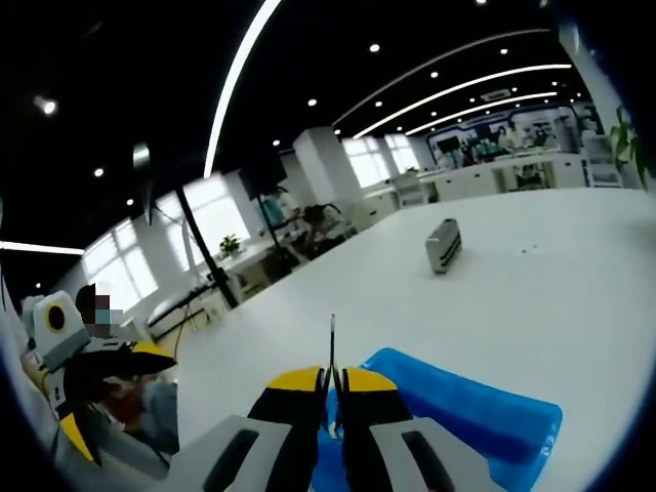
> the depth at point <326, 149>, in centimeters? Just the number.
376.6
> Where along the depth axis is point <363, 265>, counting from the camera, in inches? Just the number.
21.7
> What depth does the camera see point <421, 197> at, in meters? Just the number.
2.559
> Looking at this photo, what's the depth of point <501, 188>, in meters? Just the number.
1.901
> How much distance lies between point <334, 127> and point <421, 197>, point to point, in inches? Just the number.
116.0
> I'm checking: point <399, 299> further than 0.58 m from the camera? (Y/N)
N
